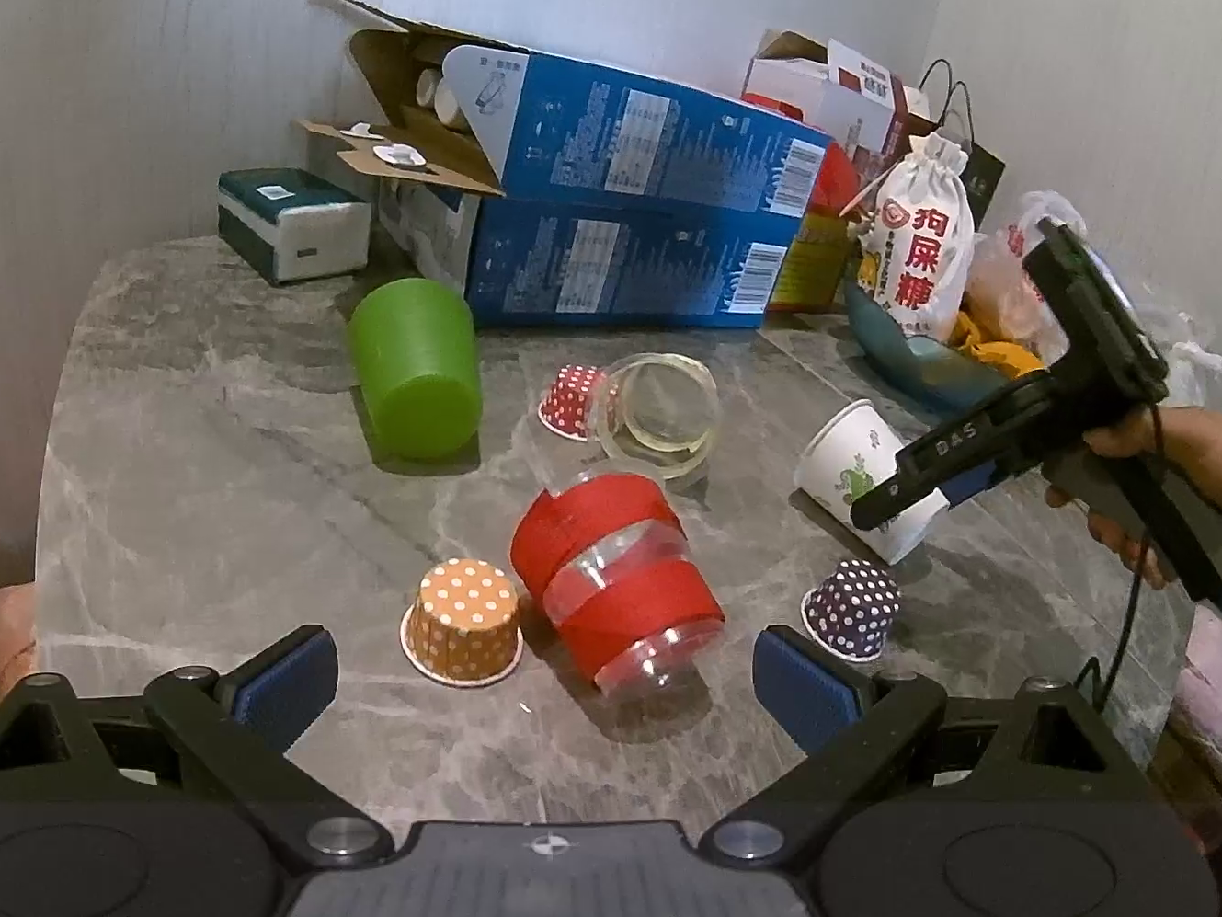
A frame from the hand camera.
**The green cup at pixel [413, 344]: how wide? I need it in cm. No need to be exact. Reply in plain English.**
The true width of the green cup at pixel [413, 344] is 6 cm.

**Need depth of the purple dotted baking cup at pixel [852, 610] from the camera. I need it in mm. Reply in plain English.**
The camera is separated from the purple dotted baking cup at pixel [852, 610] by 293 mm.

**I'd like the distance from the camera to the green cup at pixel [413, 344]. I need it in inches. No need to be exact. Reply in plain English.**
The z-distance from the camera to the green cup at pixel [413, 344] is 13 in.

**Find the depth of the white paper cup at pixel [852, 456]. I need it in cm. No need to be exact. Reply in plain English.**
The white paper cup at pixel [852, 456] has a depth from the camera of 36 cm.

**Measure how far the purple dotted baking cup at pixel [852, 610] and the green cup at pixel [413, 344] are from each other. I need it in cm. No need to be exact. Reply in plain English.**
The estimated distance from the green cup at pixel [413, 344] to the purple dotted baking cup at pixel [852, 610] is 25 cm.

